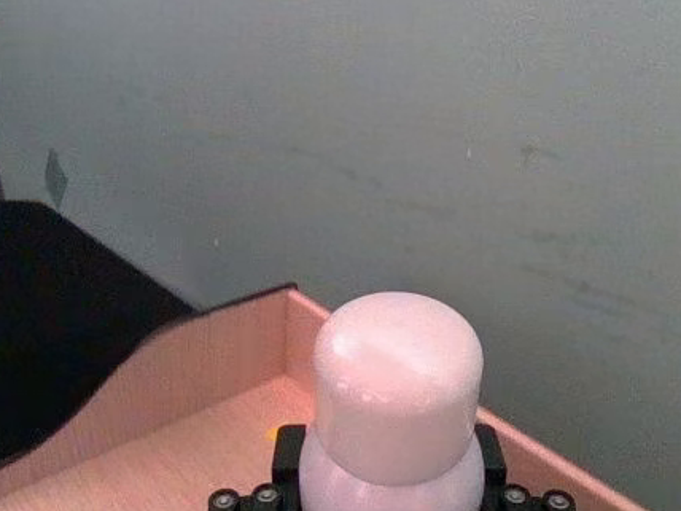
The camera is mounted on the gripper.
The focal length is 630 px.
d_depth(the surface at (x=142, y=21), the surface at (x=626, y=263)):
243 mm
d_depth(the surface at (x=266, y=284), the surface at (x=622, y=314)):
209 mm
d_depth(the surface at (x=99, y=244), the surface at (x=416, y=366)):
587 mm
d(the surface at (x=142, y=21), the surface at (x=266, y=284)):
245 mm
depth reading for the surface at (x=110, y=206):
672 mm
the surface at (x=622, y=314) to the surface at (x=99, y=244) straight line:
577 mm
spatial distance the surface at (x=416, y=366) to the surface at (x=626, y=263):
203 mm
